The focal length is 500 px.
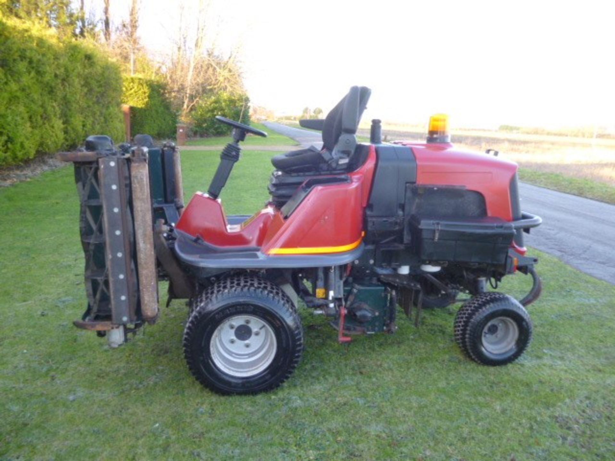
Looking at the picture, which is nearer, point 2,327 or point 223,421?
point 223,421

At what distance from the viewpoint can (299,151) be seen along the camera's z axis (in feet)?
12.5

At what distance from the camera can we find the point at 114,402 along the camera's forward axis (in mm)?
3041

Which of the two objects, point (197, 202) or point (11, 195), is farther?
point (11, 195)

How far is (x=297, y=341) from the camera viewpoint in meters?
3.16

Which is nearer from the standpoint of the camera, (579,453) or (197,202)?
(579,453)

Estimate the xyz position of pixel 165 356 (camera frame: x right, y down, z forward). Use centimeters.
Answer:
(-103, 92, 364)

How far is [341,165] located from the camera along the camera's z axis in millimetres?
3537

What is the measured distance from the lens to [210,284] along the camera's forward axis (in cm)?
350

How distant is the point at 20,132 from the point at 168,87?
56.4ft

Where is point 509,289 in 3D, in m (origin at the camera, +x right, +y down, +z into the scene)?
(2.17, 0.63, 5.36)

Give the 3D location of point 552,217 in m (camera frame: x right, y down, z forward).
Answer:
(4.95, -0.26, 10.12)

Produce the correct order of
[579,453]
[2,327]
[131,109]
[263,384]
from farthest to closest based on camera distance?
[131,109] > [2,327] > [263,384] > [579,453]

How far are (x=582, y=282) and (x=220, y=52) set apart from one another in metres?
28.6

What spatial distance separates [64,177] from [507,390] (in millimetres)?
11237

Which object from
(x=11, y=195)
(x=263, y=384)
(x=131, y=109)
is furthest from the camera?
(x=131, y=109)

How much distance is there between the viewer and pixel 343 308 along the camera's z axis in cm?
350

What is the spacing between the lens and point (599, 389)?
332 cm

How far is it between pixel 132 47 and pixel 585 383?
29.6 m

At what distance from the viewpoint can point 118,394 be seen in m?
3.13

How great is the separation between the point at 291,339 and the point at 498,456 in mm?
1327

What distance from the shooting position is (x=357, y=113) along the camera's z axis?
342 centimetres

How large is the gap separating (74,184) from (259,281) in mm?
8961
